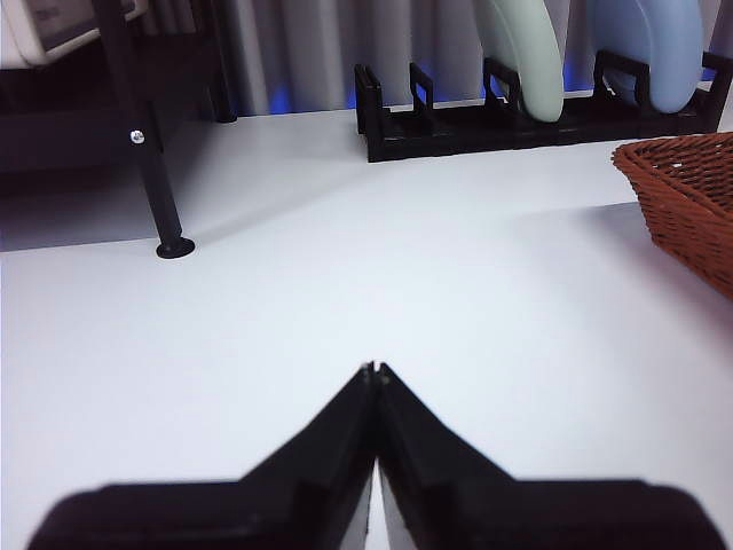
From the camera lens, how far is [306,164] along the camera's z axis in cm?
56.2

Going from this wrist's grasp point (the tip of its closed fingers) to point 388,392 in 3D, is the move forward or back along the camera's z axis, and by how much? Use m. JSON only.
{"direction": "back", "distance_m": 0.022}

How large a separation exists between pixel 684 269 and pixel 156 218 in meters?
0.380

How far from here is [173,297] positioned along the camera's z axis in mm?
357

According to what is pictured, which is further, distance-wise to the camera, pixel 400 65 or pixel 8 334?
pixel 400 65

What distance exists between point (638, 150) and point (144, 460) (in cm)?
37.6

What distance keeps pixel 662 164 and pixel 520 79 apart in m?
0.203

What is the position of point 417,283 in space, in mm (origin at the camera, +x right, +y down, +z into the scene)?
(29, 5, 361)

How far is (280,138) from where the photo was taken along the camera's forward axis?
2.110 ft

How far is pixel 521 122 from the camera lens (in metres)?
0.570

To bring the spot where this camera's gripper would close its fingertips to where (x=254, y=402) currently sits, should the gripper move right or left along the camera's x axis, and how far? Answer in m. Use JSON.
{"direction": "left", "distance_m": 0.063}

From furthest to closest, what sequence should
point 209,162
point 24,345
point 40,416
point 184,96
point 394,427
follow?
point 209,162, point 184,96, point 24,345, point 40,416, point 394,427

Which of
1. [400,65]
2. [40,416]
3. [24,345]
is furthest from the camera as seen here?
[400,65]

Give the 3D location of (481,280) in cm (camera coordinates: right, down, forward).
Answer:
(7.4, 0.3, 36.0)

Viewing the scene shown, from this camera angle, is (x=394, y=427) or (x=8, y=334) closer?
(x=394, y=427)

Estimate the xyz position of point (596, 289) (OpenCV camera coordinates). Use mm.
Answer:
(146, 9, 346)

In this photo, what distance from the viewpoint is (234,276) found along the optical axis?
0.377 metres

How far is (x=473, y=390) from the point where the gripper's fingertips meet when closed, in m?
0.155

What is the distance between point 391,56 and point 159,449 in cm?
63.7

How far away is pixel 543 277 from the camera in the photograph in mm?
360

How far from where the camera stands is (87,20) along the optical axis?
16.58 inches

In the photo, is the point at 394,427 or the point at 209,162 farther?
the point at 209,162

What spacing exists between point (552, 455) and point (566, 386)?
0.154ft

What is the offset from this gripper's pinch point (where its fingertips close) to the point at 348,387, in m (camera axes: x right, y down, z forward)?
(-0.006, -0.002, -0.019)

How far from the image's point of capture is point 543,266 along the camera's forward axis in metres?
0.373

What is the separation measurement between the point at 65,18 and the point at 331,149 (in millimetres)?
284

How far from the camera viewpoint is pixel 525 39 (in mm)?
503
